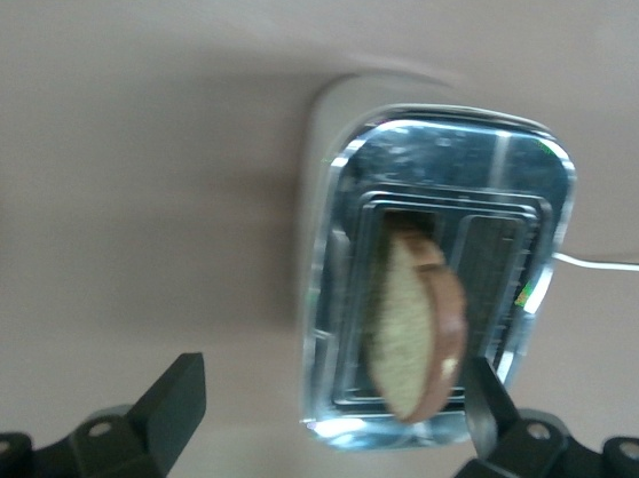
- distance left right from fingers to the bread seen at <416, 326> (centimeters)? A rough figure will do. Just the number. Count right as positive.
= 4
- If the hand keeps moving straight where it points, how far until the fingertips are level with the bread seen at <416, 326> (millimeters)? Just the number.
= 73
